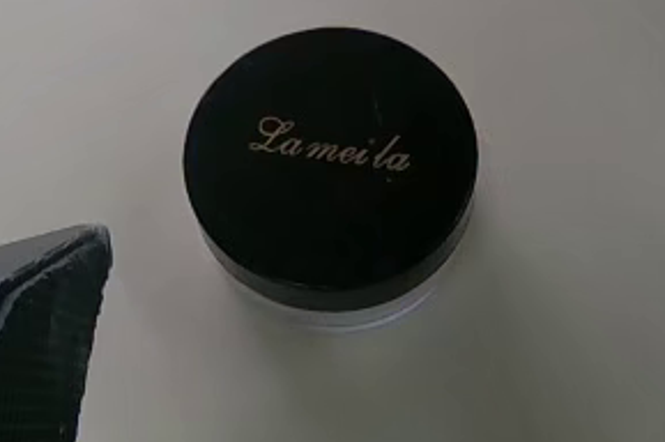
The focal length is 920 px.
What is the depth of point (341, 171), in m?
0.15
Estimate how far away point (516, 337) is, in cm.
16.2
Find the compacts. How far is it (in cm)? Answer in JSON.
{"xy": [332, 173], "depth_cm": 15.3}
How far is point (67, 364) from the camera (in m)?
0.09
